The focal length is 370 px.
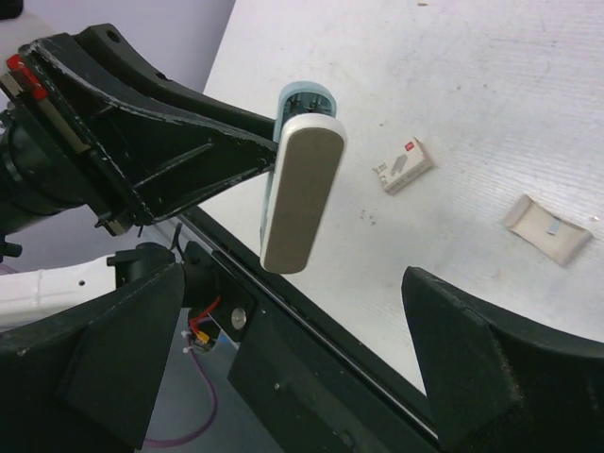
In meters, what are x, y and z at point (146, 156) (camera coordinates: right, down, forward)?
(-0.081, -0.036, 0.196)

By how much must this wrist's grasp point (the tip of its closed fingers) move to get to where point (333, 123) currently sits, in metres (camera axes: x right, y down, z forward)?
(0.017, -0.062, 0.007)

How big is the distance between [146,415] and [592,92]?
1.151 ft

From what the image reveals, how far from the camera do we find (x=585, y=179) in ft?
0.891

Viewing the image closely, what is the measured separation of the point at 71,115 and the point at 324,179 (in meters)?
0.123

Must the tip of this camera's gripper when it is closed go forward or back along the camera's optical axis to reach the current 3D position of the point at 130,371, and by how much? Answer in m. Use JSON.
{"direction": "back", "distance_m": 0.048}

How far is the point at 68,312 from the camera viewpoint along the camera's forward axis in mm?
92

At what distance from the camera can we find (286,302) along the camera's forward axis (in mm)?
468

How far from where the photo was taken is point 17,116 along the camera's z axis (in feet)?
0.566

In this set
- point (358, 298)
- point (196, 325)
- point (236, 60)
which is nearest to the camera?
point (358, 298)

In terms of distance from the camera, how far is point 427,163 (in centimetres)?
35.0

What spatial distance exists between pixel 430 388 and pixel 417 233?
254mm

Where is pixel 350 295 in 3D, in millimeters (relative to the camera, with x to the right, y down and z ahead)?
(54, 76, 400)

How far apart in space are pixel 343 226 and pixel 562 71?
0.783ft

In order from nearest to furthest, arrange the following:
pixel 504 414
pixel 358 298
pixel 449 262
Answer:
pixel 504 414, pixel 449 262, pixel 358 298

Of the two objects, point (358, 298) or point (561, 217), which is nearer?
point (561, 217)

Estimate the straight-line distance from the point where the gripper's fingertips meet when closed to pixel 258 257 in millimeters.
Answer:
371

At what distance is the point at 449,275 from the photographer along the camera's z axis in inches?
13.00

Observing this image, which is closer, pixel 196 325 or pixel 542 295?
pixel 542 295

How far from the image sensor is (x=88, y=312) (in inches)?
3.57

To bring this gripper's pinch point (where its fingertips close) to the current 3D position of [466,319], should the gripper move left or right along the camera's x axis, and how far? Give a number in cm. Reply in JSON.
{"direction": "right", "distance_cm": 4.5}

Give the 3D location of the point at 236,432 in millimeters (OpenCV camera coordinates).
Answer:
(-85, 277, 491)

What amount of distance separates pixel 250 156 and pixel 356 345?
0.268 meters

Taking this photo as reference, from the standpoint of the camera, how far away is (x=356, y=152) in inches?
16.57

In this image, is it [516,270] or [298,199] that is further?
[516,270]

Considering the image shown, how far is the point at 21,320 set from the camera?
42.0 centimetres

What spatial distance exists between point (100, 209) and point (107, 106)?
5.4 cm
